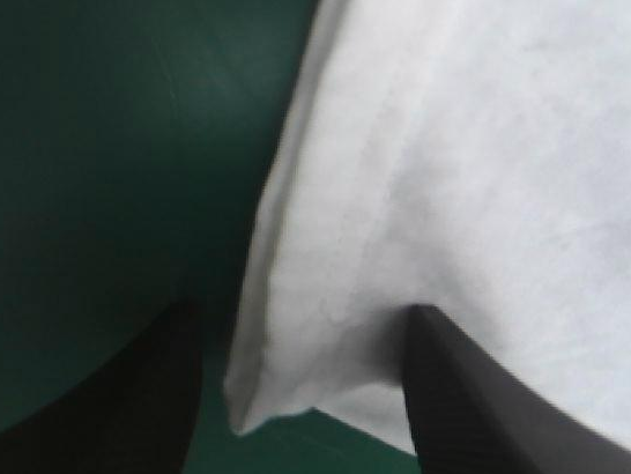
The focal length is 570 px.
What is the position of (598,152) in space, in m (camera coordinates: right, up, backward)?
(0.048, 0.015, -0.099)

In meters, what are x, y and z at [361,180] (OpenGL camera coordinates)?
(0.008, 0.010, -0.104)

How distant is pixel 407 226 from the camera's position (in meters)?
0.108

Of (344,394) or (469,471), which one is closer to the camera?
(469,471)

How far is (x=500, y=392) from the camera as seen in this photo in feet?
0.287

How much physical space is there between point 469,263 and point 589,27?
4.6 cm

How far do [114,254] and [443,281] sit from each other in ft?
0.212

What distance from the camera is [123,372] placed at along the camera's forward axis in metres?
0.089

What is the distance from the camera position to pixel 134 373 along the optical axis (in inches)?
3.51

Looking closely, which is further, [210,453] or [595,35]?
[210,453]

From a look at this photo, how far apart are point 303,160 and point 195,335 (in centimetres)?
4.2

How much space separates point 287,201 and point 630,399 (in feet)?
0.285

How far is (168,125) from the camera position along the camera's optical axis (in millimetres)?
99

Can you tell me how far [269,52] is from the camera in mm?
94

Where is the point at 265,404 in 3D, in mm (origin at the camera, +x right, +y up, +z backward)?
(-11, -35, -124)

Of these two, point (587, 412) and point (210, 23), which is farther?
point (587, 412)

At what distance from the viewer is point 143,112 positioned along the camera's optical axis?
9.8 centimetres

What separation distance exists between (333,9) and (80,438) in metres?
0.070

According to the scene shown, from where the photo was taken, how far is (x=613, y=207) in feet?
0.344

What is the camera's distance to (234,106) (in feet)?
0.321

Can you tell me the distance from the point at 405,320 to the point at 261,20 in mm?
65
